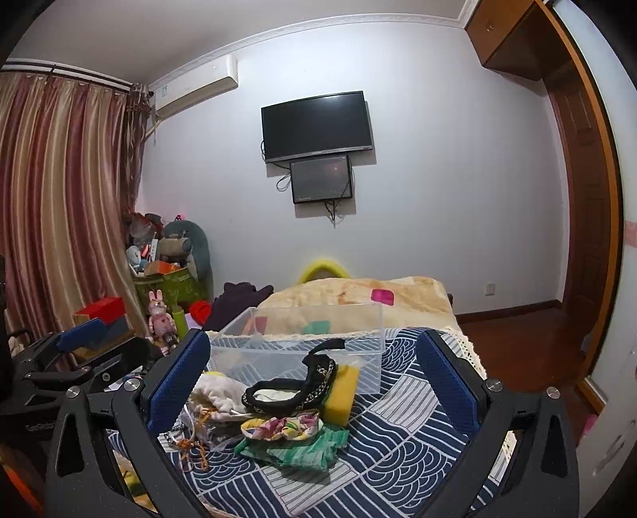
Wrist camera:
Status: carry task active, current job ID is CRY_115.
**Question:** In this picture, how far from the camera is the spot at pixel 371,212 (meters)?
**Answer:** Approximately 1.6 m.

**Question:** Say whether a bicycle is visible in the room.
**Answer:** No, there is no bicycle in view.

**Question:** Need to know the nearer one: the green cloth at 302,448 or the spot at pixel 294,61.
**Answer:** The green cloth at 302,448.

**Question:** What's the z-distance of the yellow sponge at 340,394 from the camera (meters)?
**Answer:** Approximately 0.2 m.

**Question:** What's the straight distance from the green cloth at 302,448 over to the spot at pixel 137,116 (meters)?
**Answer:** Approximately 2.6 m.

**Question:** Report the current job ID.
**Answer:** The current job ID is CRY_115.

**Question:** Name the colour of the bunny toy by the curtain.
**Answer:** Pink

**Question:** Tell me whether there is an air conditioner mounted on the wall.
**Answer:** Yes, there is an air conditioner high on the wall.

